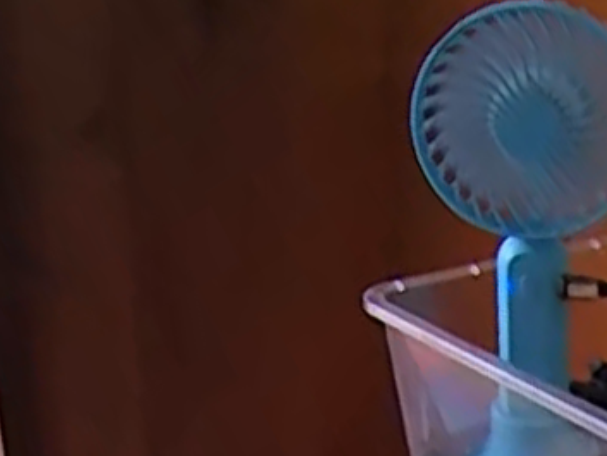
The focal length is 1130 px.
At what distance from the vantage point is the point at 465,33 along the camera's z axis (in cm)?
48.9

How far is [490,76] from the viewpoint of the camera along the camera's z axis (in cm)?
49.5

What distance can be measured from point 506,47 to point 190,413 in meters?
1.219

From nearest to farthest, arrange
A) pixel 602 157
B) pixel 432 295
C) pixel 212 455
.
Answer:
pixel 602 157 → pixel 432 295 → pixel 212 455

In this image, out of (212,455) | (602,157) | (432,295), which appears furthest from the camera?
(212,455)

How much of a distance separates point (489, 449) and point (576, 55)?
0.623 ft

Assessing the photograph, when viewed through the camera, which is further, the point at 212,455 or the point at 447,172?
the point at 212,455

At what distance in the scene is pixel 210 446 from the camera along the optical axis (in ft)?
5.412

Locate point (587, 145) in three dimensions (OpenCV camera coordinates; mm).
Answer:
(124, -36, 490)

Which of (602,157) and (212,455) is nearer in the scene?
(602,157)

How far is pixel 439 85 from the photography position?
0.502 meters

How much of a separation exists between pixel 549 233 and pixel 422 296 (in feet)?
0.288

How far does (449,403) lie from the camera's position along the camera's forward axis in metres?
0.533

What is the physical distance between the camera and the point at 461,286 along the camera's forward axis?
56.7cm

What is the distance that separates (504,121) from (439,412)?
14.1 cm

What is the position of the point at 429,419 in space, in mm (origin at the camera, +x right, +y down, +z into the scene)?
(60, 90, 535)

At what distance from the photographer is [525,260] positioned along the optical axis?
0.500m

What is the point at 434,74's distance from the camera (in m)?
0.499

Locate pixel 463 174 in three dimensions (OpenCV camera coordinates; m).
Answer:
(0.072, -0.024, 0.511)

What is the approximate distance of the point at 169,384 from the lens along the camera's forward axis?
1606 mm

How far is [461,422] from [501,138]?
0.136 meters

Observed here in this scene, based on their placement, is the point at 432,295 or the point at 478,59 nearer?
the point at 478,59
